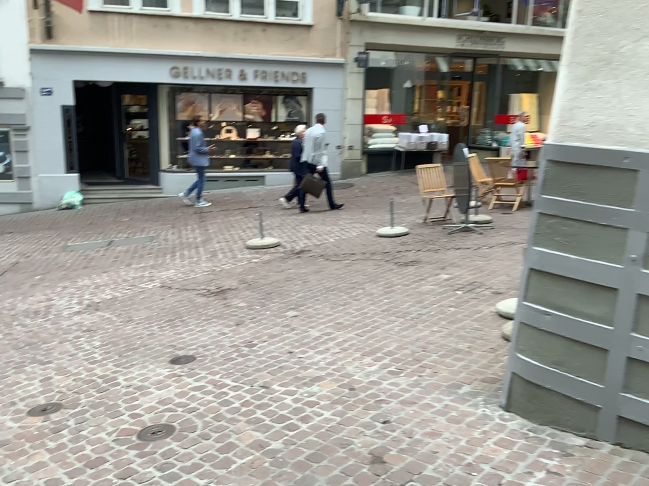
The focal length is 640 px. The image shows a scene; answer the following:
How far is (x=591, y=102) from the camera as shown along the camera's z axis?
9.51 ft

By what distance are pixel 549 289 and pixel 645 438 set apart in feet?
2.52

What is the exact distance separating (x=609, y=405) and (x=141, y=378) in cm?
292

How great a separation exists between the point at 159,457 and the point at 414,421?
4.33 ft

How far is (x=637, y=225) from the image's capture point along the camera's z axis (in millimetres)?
2738

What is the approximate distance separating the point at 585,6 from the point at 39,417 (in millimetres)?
3725

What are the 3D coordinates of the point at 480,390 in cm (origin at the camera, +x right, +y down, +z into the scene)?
(92, 87, 379)

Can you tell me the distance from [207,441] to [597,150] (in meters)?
2.39

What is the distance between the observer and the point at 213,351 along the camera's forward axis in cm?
482

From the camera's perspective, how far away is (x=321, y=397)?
384 centimetres

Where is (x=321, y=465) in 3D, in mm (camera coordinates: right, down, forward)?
(-13, 1042, 3020)

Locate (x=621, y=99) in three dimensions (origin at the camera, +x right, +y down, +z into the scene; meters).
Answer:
(1.32, -0.63, 2.79)

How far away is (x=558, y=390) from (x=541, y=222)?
2.66 feet

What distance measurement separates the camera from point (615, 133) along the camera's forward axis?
2816 millimetres

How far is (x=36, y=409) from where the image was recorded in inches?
158

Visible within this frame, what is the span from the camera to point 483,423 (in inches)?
131

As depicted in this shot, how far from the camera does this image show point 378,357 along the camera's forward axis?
4.48 metres

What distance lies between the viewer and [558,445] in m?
3.00
